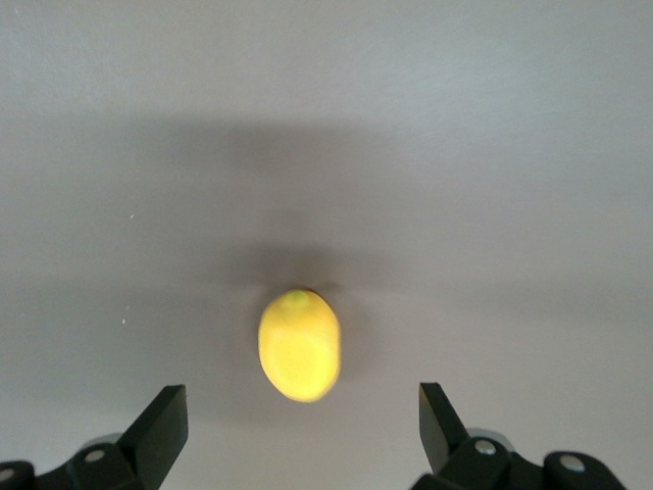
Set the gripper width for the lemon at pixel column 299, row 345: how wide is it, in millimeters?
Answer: 62 mm wide.
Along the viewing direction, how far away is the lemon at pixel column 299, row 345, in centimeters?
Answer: 28.5 cm, roughly.
